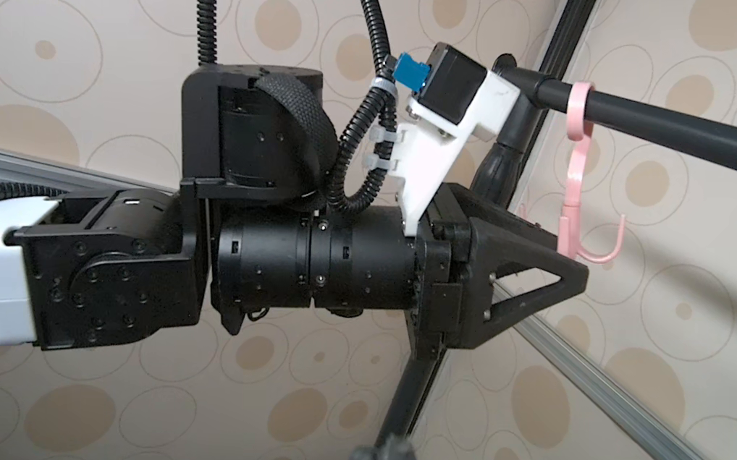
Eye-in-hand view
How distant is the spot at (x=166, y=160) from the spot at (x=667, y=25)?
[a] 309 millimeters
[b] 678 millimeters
[b]
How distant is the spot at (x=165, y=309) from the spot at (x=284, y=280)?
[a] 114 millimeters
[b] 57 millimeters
[b]
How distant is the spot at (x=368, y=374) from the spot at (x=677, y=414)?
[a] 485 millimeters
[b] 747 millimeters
[a]
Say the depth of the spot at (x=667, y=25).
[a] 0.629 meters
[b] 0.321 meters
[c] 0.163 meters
[a]
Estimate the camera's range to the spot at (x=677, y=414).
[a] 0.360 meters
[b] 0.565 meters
[b]
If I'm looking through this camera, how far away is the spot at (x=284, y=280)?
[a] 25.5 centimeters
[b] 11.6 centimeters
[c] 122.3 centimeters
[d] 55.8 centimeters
[a]
